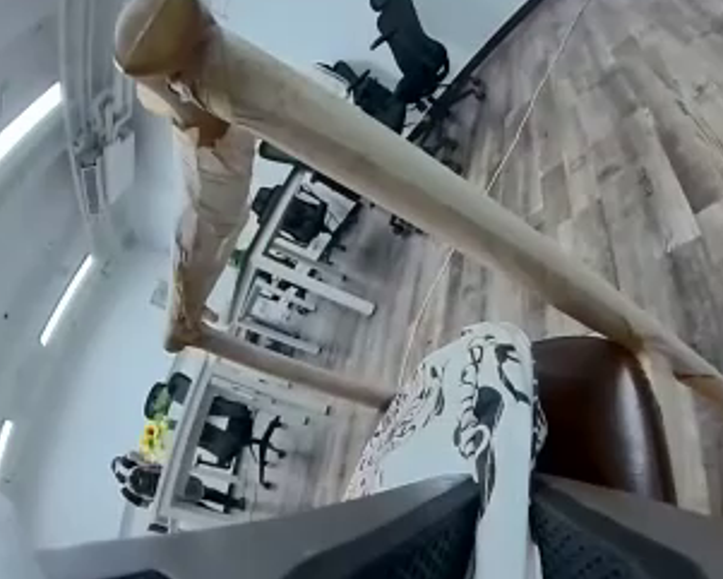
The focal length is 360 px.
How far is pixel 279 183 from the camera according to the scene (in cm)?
443.8

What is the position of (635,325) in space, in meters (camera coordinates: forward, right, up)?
(0.160, 0.147, -0.020)

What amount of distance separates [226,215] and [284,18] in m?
3.44

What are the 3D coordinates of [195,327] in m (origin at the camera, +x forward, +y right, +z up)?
(0.407, -0.179, -0.040)

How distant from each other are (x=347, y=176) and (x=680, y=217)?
0.75 metres

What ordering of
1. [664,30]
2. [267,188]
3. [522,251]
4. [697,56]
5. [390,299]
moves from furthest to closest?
[267,188] → [390,299] → [664,30] → [697,56] → [522,251]

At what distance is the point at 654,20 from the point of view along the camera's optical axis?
815 millimetres

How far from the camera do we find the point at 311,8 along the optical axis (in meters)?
2.71

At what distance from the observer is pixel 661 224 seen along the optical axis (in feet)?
1.86

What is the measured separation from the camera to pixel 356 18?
266.4cm

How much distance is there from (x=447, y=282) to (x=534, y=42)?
1628 mm

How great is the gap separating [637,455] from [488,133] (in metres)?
1.89

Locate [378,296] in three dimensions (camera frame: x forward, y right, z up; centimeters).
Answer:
(220.5, 9.6, -4.2)

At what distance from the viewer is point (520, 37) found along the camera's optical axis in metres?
2.06

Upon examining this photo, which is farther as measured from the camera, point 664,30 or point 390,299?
point 390,299

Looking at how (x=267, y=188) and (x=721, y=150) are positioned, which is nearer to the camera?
(x=721, y=150)

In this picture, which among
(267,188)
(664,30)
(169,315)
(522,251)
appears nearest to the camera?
(522,251)

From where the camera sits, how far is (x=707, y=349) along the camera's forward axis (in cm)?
39.4

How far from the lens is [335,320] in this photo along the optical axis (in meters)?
3.04

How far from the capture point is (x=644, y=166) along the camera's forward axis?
2.185ft

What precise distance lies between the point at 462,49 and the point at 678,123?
8.288ft

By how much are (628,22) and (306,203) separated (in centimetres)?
375.6

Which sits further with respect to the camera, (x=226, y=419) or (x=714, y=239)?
(x=226, y=419)
